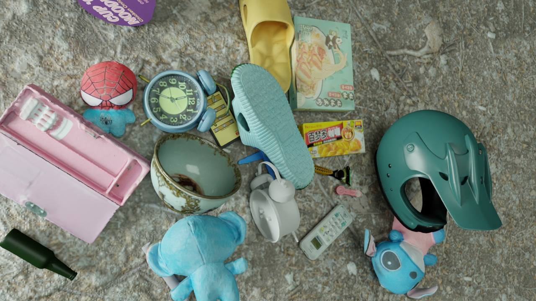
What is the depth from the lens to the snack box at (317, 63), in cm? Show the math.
Opposite edges: (320, 19), (320, 111)
Actual span parallel to the image plane ~ 19.8 cm
Apparent span = 111 - 19 = 92 px
Focal length ~ 380 px
Distance = focal length * actual span / apparent span = 380 * 19.8 / 92 = 81.8 cm
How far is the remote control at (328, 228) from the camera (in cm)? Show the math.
Opposite edges: (304, 253), (348, 210)
Actual span parallel to the image plane ~ 13.2 cm
Apparent span = sqrt((348 - 304)**2 + (253 - 210)**2) = 62 px
Distance = focal length * actual span / apparent span = 380 * 13.2 / 62 = 80.9 cm
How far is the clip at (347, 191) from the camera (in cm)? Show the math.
Opposite edges: (335, 189), (362, 193)
Actual span parallel to the image plane ~ 6.0 cm
Apparent span = sqrt((362 - 335)**2 + (193 - 189)**2) = 27 px
Distance = focal length * actual span / apparent span = 380 * 6.0 / 27 = 84.4 cm
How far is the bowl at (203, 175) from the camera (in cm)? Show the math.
Opposite edges: (150, 173), (241, 174)
Actual span parallel to the image plane ~ 15.8 cm
Apparent span = sqrt((241 - 150)**2 + (174 - 173)**2) = 91 px
Distance = focal length * actual span / apparent span = 380 * 15.8 / 91 = 66.0 cm
